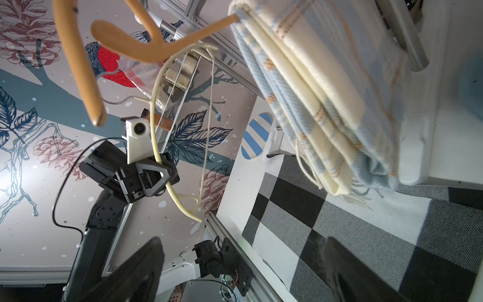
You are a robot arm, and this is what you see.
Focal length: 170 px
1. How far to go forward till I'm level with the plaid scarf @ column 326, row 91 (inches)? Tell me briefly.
3.3 inches along the approach axis.
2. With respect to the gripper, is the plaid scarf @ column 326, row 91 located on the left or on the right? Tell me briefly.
I'd say right.
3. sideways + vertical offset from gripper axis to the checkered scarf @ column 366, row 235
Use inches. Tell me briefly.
Move 9.3 inches to the right and 7.7 inches down.
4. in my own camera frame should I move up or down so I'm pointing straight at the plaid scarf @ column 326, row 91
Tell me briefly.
Up, in the camera frame.
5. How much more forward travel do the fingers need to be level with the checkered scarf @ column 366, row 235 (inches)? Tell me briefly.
Roughly 6.3 inches ahead of the tips.
